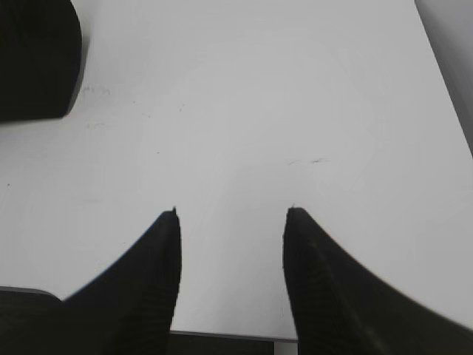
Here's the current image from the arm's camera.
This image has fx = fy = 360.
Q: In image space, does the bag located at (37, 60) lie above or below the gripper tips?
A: The bag located at (37, 60) appears above the gripper tips in the image.
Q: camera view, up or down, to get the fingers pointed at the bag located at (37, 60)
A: Up.
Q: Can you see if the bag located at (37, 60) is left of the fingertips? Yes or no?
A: Yes
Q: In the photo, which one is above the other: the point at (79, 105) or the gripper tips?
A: The point at (79, 105) appears above the gripper tips in the photo.
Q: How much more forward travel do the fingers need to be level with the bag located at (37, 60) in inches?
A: Around 11.0 inches forward.
